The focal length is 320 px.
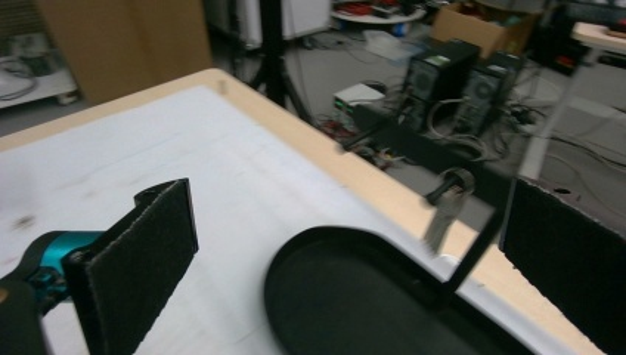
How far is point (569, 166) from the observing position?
1.527 metres

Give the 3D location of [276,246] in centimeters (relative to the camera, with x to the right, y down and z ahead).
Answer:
(-4.2, 8.0, 37.2)

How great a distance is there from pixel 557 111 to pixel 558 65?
101.3 cm

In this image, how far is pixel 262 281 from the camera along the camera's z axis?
339 millimetres

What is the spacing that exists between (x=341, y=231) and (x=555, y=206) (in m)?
0.286

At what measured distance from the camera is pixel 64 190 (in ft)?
1.407

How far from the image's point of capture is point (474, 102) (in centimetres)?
154.9

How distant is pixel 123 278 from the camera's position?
60 mm

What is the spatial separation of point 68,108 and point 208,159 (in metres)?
1.764

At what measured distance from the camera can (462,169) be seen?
196 millimetres

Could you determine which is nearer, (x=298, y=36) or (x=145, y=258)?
(x=145, y=258)

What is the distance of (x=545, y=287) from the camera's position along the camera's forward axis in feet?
0.257

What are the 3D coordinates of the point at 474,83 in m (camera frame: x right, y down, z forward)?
(0.762, -0.439, 1.503)

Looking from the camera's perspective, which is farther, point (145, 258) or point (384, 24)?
point (384, 24)

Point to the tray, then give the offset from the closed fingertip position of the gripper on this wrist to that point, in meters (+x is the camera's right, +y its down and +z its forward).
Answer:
(347,295), offset (0.027, 0.115, 0.218)

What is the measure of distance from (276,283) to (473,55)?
1.628 meters

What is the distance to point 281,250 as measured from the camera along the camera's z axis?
0.337m
